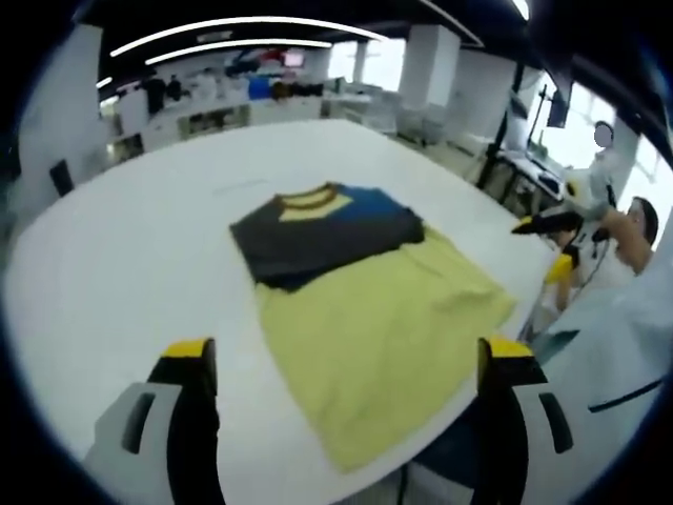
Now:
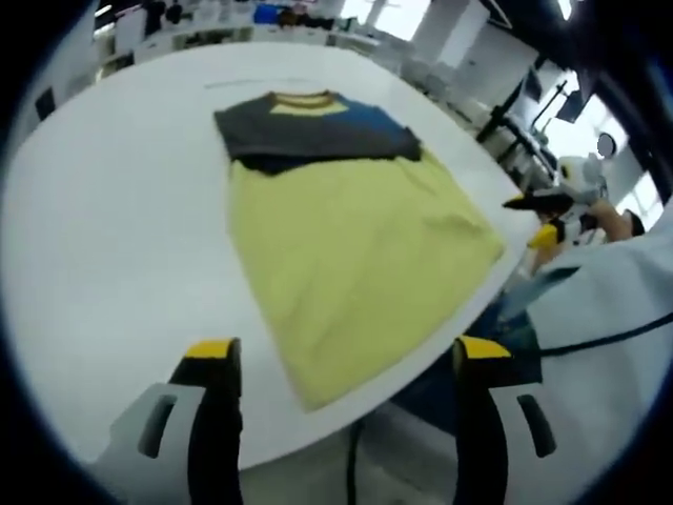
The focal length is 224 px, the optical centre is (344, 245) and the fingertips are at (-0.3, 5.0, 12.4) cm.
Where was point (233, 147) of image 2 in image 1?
[256, 269]
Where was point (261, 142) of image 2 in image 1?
[280, 259]
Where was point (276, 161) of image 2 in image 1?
[295, 278]
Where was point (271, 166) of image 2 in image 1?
[291, 283]
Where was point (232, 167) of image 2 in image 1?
[257, 289]
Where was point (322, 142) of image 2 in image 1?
[332, 248]
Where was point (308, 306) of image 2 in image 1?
[337, 400]
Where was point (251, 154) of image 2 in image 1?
[275, 275]
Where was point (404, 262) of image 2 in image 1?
[416, 351]
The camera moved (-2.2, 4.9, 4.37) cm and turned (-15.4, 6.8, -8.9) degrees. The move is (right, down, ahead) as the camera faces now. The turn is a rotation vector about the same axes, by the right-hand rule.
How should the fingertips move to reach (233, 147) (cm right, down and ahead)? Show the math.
In image 1: (256, 269)
Lens distortion: too large to triangulate
Estimated depth ≈ 21.8 cm
Right of the camera ≈ -12.8 cm
Down from the camera ≈ -11.3 cm
From the fingertips = (right, down, depth) − fingertips = (-12.8, -11.3, 21.8) − (-0.3, 5.0, 12.4) = (-12.5, -16.3, 9.4) cm
Would closing now pinch that exact spot? no
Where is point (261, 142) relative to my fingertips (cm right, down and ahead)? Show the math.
In image 1: (280, 259)
Lens distortion: too large to triangulate
Estimated depth ≈ 23.7 cm
Right of the camera ≈ -10.1 cm
Down from the camera ≈ -12.5 cm
From the fingertips = (right, down, depth) − fingertips = (-10.1, -12.5, 23.7) − (-0.3, 5.0, 12.4) = (-9.8, -17.5, 11.3) cm
Would closing now pinch that exact spot? no
